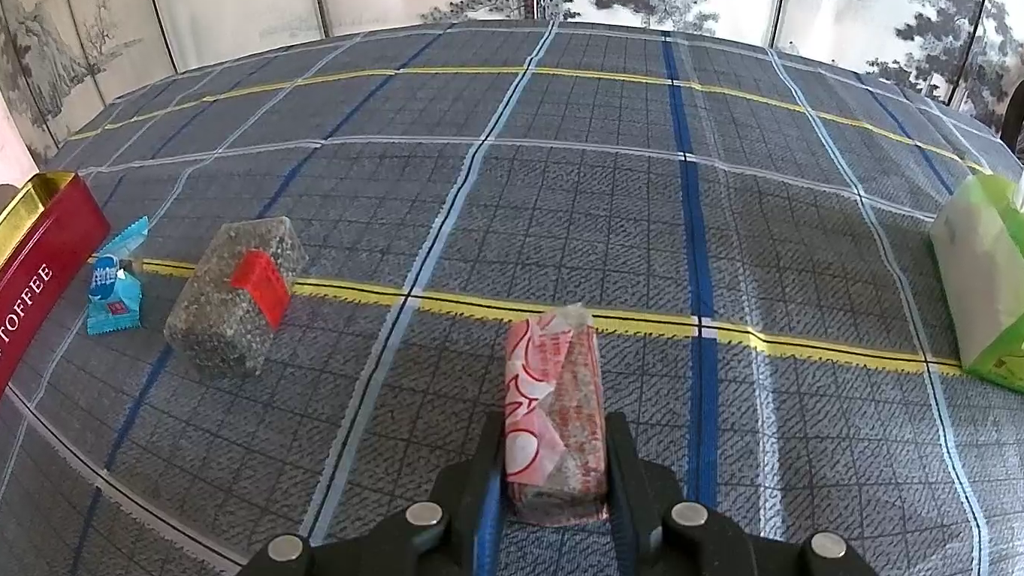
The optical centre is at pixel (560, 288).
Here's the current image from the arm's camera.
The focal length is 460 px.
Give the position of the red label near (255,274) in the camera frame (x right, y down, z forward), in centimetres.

(-10.6, -1.1, 14.0)

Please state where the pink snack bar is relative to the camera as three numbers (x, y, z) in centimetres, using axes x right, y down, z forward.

(0.1, 3.3, 9.6)

